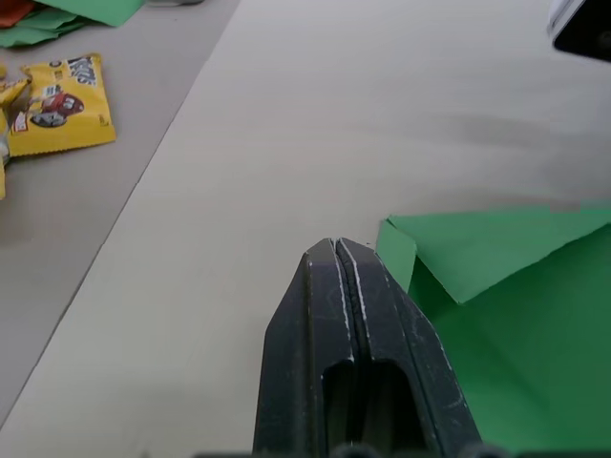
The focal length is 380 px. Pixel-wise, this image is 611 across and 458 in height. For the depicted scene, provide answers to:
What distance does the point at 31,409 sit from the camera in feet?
0.462

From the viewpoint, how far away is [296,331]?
0.063m

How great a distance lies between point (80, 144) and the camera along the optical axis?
22.1cm

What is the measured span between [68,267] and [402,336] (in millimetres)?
176

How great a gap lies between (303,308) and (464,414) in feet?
0.098

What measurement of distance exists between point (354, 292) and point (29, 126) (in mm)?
231

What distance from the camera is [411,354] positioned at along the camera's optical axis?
60 mm

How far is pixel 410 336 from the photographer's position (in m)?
0.063

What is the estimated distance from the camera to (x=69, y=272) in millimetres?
178

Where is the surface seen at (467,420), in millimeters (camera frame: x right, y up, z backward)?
(24, -28, -54)

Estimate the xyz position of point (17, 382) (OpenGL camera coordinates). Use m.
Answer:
(-0.113, -0.060, -0.145)

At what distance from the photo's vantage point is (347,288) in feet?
0.228

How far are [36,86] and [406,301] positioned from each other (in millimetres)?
272

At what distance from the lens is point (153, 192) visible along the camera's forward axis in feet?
0.681

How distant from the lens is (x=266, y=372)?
0.192 ft

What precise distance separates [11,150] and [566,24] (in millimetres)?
288

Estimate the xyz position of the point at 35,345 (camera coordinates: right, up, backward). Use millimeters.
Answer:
(-113, -49, -155)

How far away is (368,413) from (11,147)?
24.3cm
